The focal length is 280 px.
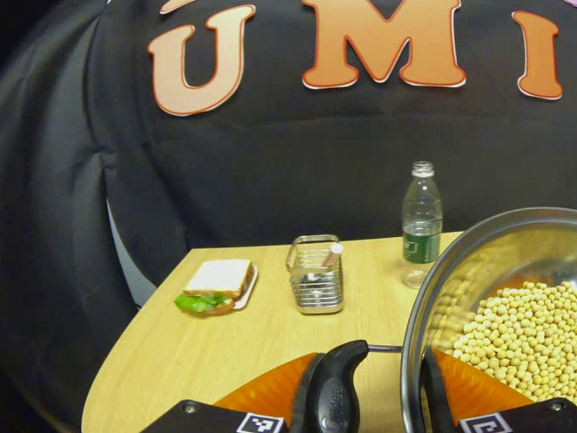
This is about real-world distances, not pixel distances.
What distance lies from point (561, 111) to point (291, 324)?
2.833 ft

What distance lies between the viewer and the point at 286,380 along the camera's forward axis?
10.2 cm

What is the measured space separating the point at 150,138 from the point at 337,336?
28.99 inches

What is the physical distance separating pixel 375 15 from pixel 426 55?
6.13 inches

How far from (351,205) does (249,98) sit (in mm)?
399

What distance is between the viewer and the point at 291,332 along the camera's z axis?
409mm

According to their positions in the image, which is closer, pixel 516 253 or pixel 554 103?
pixel 516 253

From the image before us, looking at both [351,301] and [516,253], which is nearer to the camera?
[516,253]

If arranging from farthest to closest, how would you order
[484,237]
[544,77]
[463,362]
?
1. [544,77]
2. [484,237]
3. [463,362]

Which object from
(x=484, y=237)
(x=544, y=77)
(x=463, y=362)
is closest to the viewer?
(x=463, y=362)

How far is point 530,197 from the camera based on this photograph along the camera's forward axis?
0.558 meters

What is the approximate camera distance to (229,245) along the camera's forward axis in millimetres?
847

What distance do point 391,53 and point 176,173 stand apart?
2.142 ft

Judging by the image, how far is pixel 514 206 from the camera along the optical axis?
1.915 ft

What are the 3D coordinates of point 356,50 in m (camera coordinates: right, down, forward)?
(0.116, -0.411, 0.493)

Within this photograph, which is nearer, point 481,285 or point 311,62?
point 481,285

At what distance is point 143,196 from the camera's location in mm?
754

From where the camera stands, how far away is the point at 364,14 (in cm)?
44.1

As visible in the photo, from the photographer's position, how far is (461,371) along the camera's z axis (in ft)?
0.283

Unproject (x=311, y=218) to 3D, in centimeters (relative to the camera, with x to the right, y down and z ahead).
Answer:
(6.2, 0.5, 73.4)

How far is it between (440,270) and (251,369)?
1.095 feet

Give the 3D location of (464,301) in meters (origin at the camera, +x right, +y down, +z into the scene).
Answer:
(0.123, 0.072, 0.163)

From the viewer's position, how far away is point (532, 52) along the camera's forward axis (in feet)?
1.195
